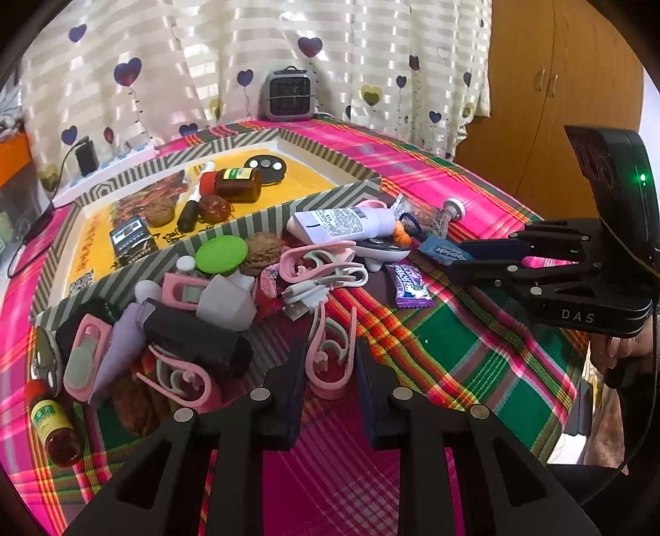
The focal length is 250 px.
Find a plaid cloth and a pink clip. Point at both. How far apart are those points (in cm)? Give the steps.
Plaid cloth: at (470, 349), depth ≈ 13.6 cm
Pink clip: at (340, 250), depth ≈ 15.4 cm
Gap across the image ≈ 10.1 cm
Depth gap = 15.4 − 13.6 = 1.8 cm
Distance = √(gap across the image² + depth gap²) = √(10.1² + 1.8²) = 10.3 cm
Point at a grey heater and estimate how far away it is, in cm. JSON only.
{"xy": [289, 90], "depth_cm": 45.4}
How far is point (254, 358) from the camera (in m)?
0.13
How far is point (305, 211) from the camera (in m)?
0.18
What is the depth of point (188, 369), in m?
0.10
